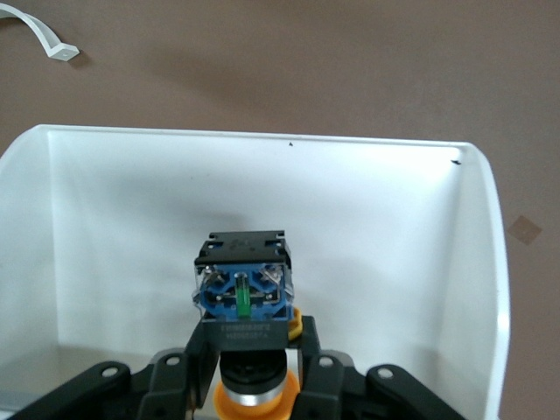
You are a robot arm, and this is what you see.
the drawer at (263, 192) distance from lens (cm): 21.7
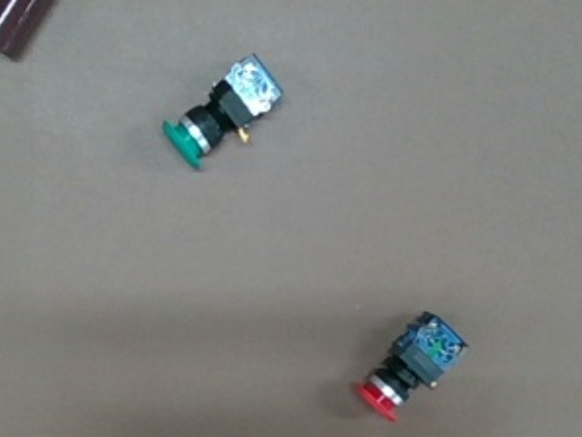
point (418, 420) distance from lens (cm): 56.9
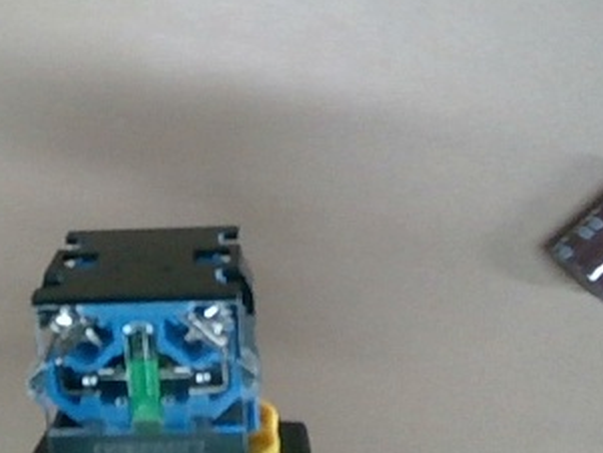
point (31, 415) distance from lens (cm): 33.2
